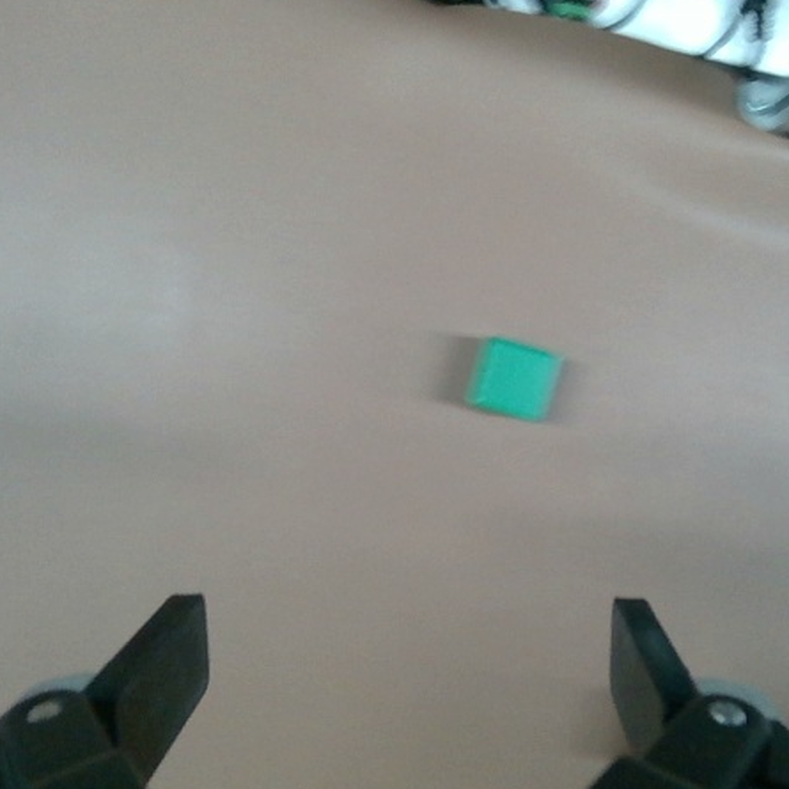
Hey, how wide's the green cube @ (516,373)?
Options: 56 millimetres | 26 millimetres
56 millimetres
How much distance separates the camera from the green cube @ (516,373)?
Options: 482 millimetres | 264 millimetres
482 millimetres
